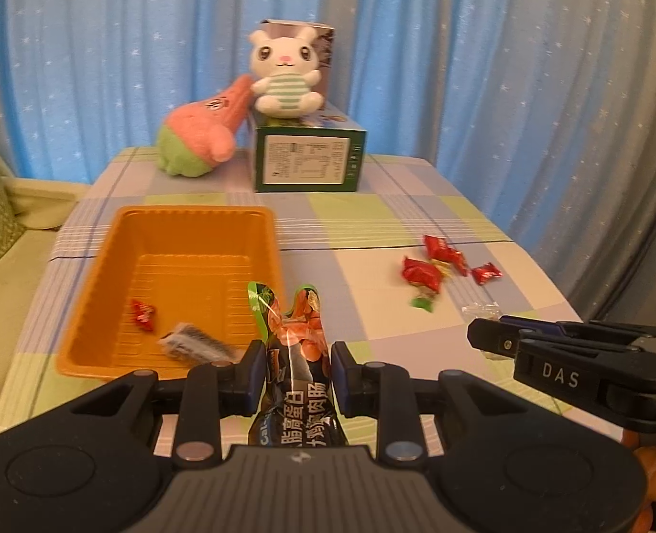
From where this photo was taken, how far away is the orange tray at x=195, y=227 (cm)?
The orange tray at x=195, y=227 is at a depth of 46.2 centimeters.
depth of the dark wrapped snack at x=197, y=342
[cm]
Relative to the camera, the dark wrapped snack at x=197, y=342 sits at a depth of 33.9 centimeters.
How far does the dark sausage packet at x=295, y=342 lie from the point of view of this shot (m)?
Measured from the camera, the dark sausage packet at x=295, y=342 is 0.150 meters away.
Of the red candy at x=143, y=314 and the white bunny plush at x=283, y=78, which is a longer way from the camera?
Comparing how far the red candy at x=143, y=314 and the white bunny plush at x=283, y=78 are from the camera, the farther is the white bunny plush.
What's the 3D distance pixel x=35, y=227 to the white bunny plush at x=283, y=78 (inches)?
The estimated distance from the white bunny plush at x=283, y=78 to pixel x=35, y=227 is 41.4 inches.
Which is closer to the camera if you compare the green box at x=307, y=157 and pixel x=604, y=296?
Comparing how far the green box at x=307, y=157 and pixel x=604, y=296 are from the camera, the nearer is the green box at x=307, y=157.
